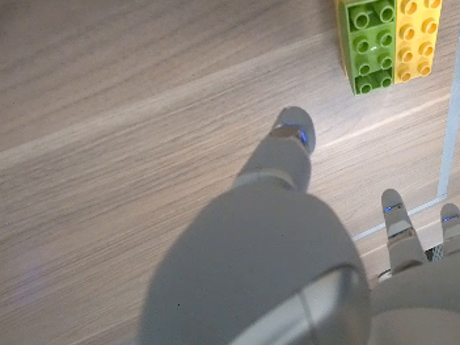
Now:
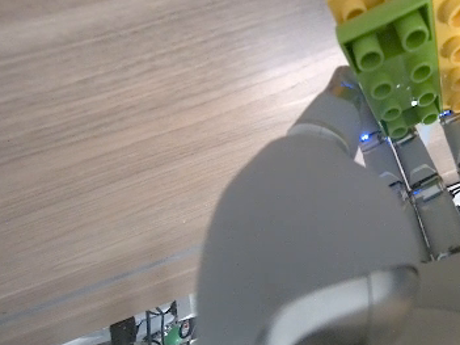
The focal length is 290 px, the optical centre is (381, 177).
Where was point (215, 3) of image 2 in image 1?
[270, 71]
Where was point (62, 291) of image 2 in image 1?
[130, 333]
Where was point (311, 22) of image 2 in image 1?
[339, 78]
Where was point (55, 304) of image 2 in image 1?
out of view
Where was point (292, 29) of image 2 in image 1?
[326, 84]
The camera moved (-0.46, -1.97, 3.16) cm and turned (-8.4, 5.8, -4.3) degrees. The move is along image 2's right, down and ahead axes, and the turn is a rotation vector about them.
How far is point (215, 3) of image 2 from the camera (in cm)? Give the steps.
Same point in image 1: (270, 71)
Lens distortion: small, but non-square pixels can throw off triangulation
Depth by eye: about 15.7 cm
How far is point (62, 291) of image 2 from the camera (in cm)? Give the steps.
Same point in image 1: (130, 333)
Lens distortion: small, but non-square pixels can throw off triangulation
Depth by eye: about 40.2 cm
